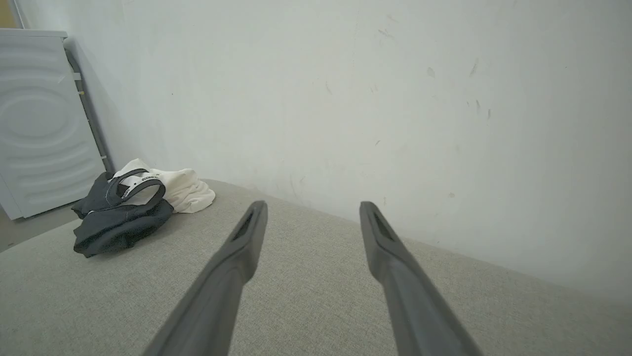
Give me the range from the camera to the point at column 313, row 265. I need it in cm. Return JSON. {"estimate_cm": 32.5}
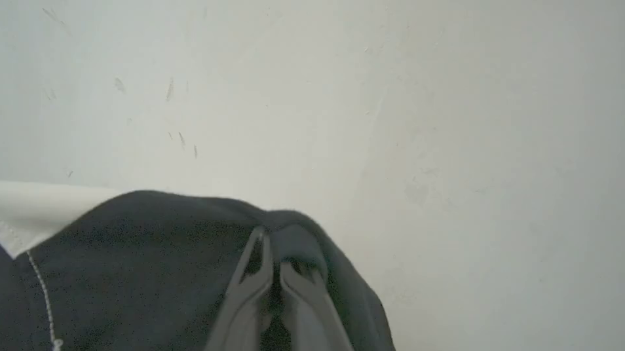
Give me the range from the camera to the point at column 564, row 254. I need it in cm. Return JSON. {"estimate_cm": 38.7}
